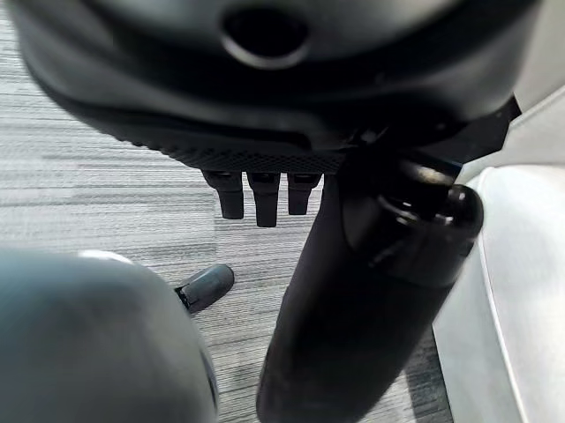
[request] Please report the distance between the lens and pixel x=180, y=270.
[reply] Somewhere near 0.568 metres.
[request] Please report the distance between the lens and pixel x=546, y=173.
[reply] Somewhere near 0.368 metres.
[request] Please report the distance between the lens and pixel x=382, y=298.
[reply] Somewhere near 0.082 metres.
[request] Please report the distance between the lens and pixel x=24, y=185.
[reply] Somewhere near 0.559 metres.
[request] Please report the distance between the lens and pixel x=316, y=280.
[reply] Somewhere near 0.090 metres.
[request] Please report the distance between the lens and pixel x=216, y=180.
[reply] Somewhere near 0.103 metres.
